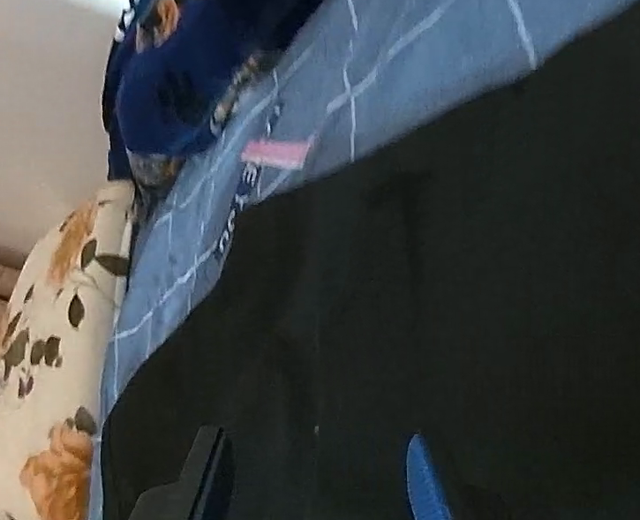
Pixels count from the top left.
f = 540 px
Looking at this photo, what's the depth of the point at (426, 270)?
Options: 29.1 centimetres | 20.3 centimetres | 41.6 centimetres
20.3 centimetres
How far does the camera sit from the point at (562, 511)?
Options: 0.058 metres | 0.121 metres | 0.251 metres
0.121 metres
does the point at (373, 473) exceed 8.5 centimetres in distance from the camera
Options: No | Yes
Yes
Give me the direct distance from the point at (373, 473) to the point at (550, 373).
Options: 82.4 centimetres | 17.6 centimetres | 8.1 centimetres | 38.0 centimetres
8.1 centimetres
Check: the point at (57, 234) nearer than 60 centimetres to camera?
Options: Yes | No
No
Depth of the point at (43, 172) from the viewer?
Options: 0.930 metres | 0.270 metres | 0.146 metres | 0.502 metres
0.930 metres
